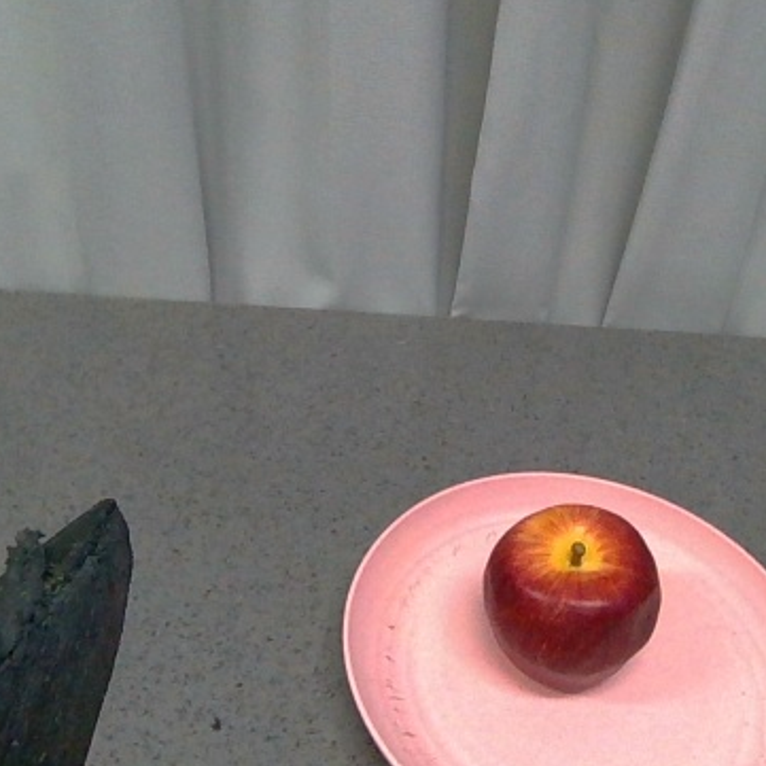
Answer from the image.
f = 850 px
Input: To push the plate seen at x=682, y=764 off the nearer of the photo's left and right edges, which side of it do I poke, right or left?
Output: left
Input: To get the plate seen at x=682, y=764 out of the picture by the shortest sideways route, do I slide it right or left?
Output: right
